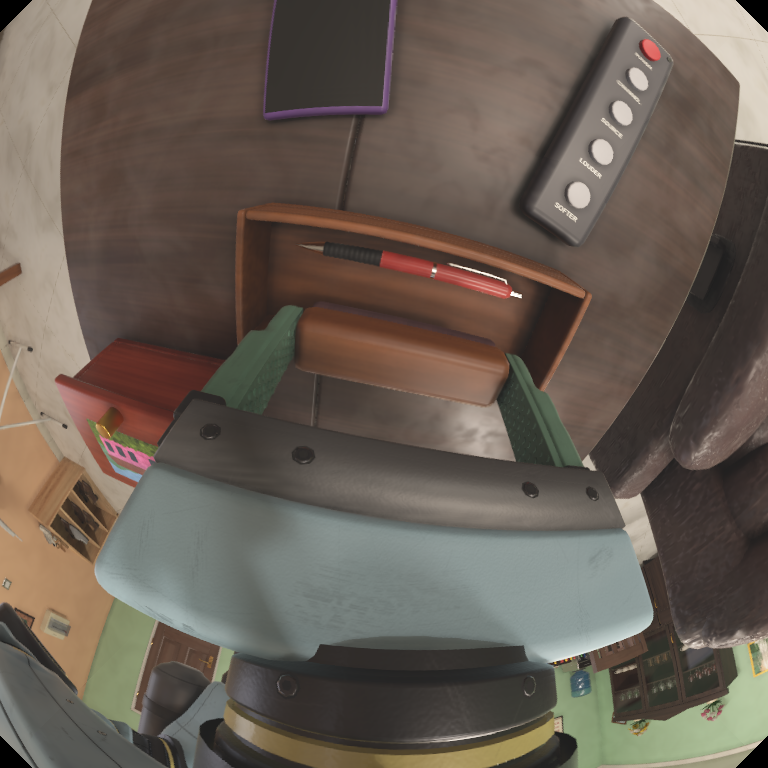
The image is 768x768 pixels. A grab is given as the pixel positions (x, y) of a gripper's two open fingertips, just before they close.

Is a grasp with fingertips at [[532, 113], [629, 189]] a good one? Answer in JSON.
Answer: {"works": true}

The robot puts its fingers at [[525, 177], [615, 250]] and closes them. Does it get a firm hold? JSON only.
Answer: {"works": false, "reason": "off_balance"}

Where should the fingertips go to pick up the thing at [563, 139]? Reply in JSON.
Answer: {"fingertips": [[558, 85], [639, 155]]}

